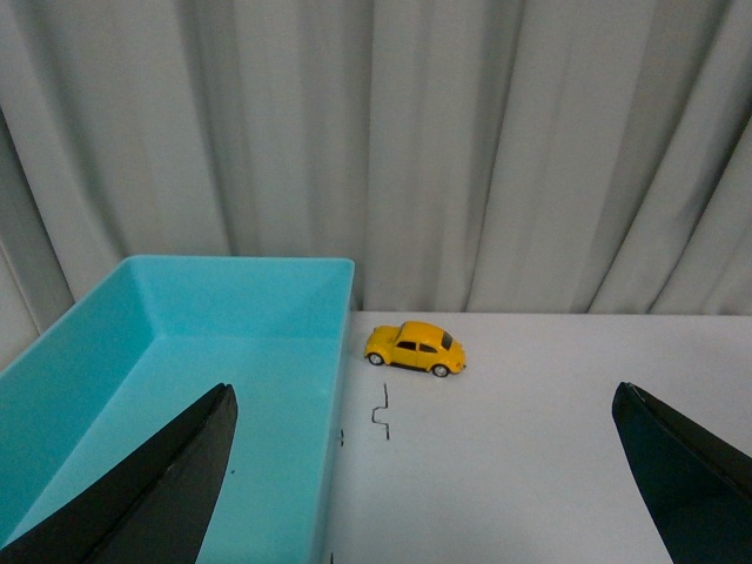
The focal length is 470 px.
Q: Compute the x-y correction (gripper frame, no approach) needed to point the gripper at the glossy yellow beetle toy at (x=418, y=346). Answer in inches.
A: Move the gripper 1.4 inches right and 8.5 inches down.
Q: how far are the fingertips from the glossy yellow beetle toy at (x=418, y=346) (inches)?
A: 14.7 inches away.
